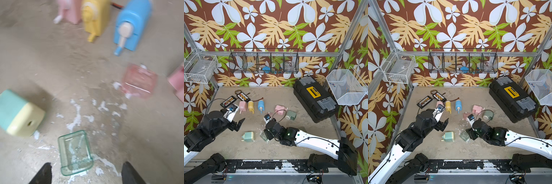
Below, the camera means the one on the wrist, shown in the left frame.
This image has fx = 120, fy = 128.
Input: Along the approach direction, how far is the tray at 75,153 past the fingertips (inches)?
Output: 4.2 inches.
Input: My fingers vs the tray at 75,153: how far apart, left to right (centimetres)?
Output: 2.1 centimetres left.
